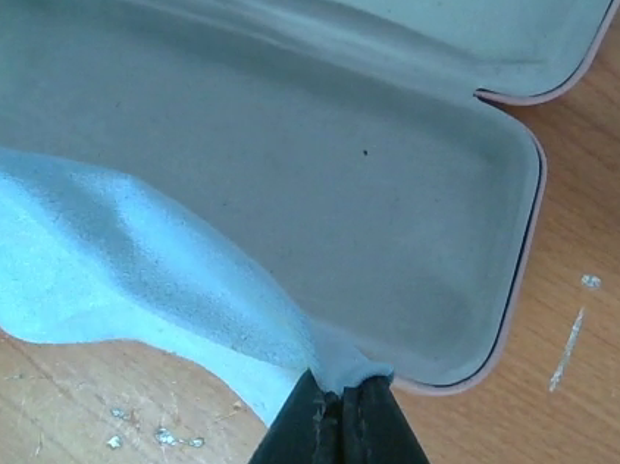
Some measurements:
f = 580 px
greater camera distance (the point at column 234, row 219, the point at column 88, row 210): The point at column 234, row 219.
depth reading for the point at column 597, row 169: 14.6 cm.
d(the point at column 318, row 225, the point at column 131, row 267): 5.5 cm.
range to the point at column 131, row 267: 10.0 cm.
Distance (the point at column 88, row 210, the point at column 513, row 334): 11.2 cm.
the point at column 318, row 225 range from camera: 14.4 cm.
sensor-to-point at column 513, row 334 distance: 15.5 cm.
the point at column 300, row 288 distance from viewpoint: 14.1 cm.
